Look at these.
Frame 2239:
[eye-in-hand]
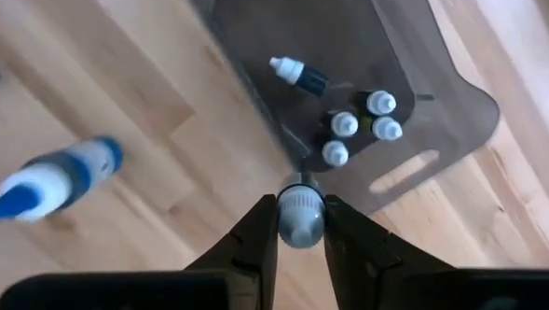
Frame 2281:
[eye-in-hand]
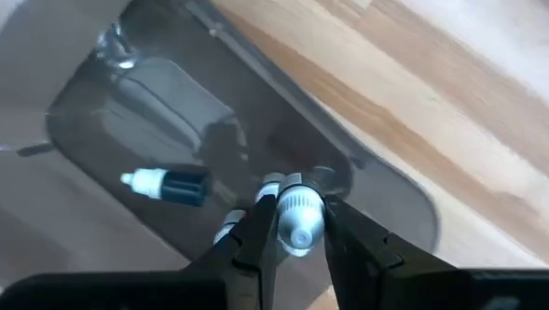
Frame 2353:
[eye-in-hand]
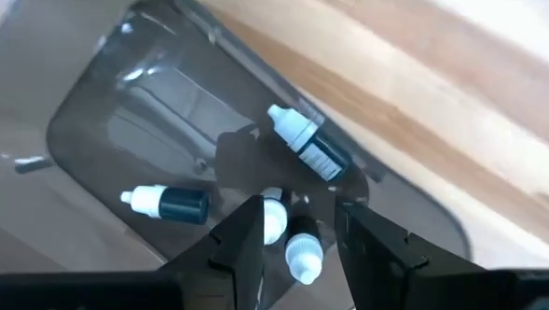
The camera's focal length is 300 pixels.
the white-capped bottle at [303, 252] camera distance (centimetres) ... 13.7
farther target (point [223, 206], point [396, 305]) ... point [223, 206]
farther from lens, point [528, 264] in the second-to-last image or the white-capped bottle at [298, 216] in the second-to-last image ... point [528, 264] in the second-to-last image
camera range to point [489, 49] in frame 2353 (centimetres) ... 15.2
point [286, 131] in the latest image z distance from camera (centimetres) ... 14.9
